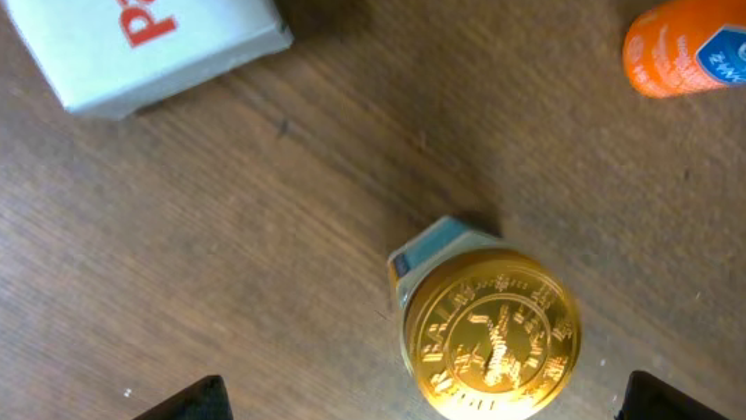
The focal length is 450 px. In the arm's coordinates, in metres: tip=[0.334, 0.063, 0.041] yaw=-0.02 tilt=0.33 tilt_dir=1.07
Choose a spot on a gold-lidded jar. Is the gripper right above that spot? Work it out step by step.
Gold-lidded jar: pixel (492, 320)
Going straight down, the gripper lands at: (426, 396)
Error right in the image ≈ 0.014 m
Error up in the image ≈ 0.016 m
Image right, in the arm's axes = (cos(yaw), sin(yaw)) = (cos(-0.02), sin(-0.02)) = (1.000, -0.020)
Image up, in the arm's axes = (-sin(yaw), cos(yaw)) = (0.020, 1.000)
Move = error right × image right + error up × image up = 0.014 × (1.000, -0.020) + 0.016 × (0.020, 1.000) = (0.014, 0.016) m
New position = tip + move = (0.334, 0.063) + (0.014, 0.016) = (0.348, 0.079) m
Length of the move = √(0.014² + 0.016²) = 0.021 m
Lined up (within 0.02 m)? 0.021 ≥ 0.02, so no
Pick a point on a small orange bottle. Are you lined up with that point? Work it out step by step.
Small orange bottle: pixel (730, 36)
Going straight down, the gripper lands at: (426, 396)
Error right in the image ≈ 0.072 m
Error up in the image ≈ 0.078 m
Image right, in the arm's axes = (cos(yaw), sin(yaw)) = (cos(-0.02), sin(-0.02)) = (1.000, -0.020)
Image up, in the arm's axes = (-sin(yaw), cos(yaw)) = (0.020, 1.000)
Move = error right × image right + error up × image up = 0.072 × (1.000, -0.020) + 0.078 × (0.020, 1.000) = (0.074, 0.077) m
New position = tip + move = (0.334, 0.063) + (0.074, 0.077) = (0.408, 0.140) m
Length of the move = √(0.074² + 0.077²) = 0.107 m
Lined up (within 0.02 m)? 0.107 ≥ 0.02, so no
